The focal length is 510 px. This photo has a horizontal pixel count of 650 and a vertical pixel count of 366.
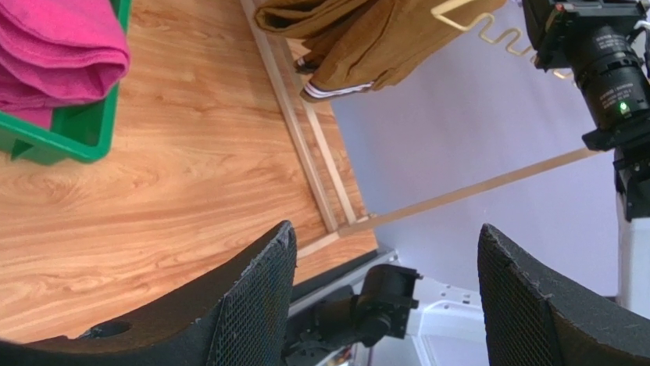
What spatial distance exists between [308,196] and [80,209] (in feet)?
1.208

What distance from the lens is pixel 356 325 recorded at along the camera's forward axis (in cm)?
64.3

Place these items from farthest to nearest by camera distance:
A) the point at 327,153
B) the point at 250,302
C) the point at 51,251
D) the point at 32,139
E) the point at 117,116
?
the point at 327,153
the point at 117,116
the point at 51,251
the point at 32,139
the point at 250,302

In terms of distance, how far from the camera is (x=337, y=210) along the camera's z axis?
32.45 inches

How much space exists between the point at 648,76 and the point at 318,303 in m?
0.497

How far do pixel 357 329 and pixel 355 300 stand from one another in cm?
4.1

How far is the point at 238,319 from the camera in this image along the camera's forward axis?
0.311 feet

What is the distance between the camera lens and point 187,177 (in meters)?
0.609

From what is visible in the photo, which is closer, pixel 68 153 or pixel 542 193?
pixel 68 153

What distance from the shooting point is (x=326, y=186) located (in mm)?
826

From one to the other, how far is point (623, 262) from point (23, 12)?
56.3 centimetres

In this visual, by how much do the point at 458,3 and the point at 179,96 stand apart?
35.4cm

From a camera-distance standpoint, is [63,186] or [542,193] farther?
[542,193]

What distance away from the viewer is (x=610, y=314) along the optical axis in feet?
0.261

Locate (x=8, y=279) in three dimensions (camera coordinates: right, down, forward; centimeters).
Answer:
(-24.0, 7.4, 42.2)

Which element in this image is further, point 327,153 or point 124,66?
point 327,153

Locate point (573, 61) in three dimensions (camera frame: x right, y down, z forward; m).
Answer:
(0.242, -0.118, 0.464)

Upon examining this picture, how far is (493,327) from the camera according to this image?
120 millimetres

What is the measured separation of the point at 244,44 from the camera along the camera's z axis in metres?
0.789

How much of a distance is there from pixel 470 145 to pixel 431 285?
341 mm

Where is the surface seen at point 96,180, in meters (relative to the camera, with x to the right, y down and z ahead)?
(-0.214, -0.003, 0.511)

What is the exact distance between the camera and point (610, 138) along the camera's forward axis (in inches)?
16.74

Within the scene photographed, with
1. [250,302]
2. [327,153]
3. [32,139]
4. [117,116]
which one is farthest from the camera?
[327,153]
